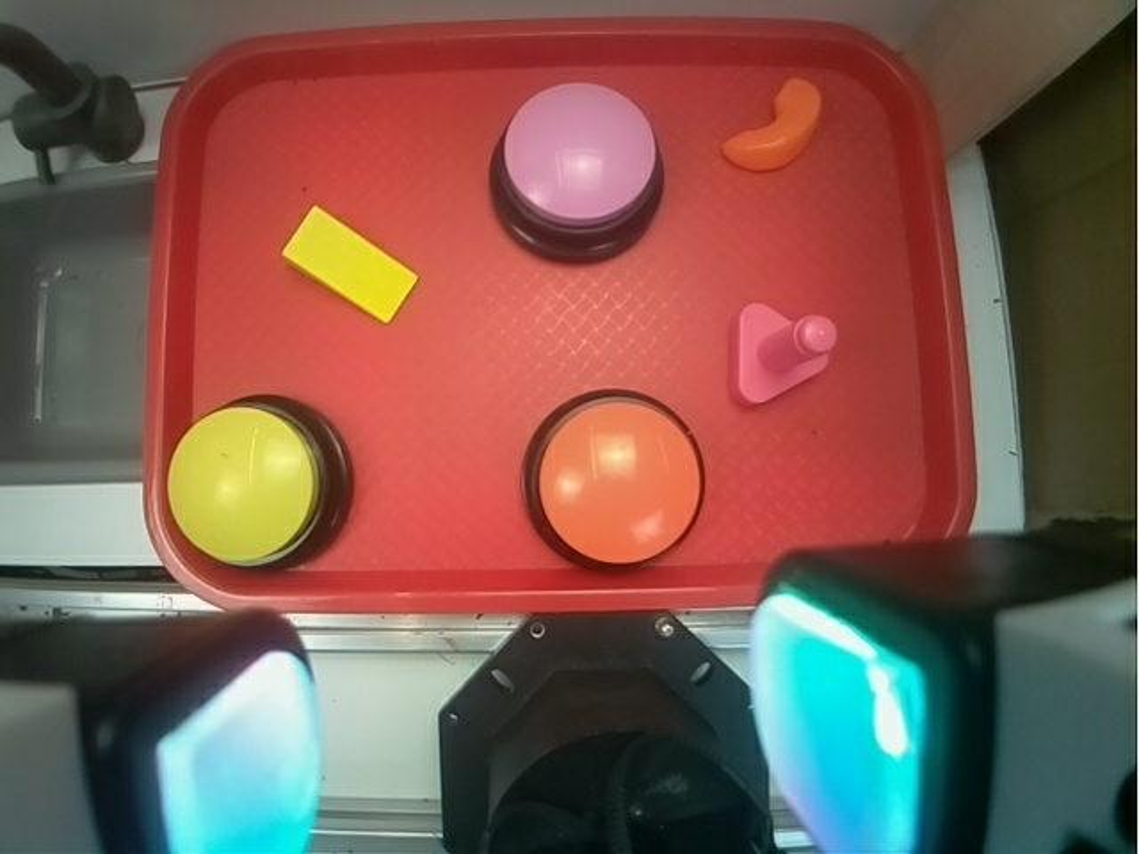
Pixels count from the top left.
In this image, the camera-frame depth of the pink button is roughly 0.272 meters.
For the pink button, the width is 0.074 meters.
